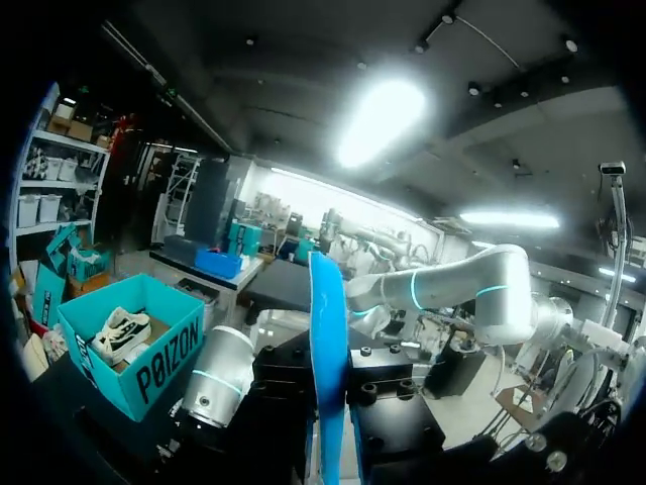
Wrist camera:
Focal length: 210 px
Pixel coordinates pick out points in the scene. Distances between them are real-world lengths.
- What distance separates the spot at (511, 303) from the spot at (501, 164)? Reply in plain English.
- About 2.90 m, straight-line.
- What distance separates the spot at (238, 259) from the spot at (200, 326)? Reply in plain English.
- About 0.86 m, straight-line.
- What distance separates the spot at (331, 179) from the spot at (163, 201)? Reply in plain English.
- About 3.72 m, straight-line.
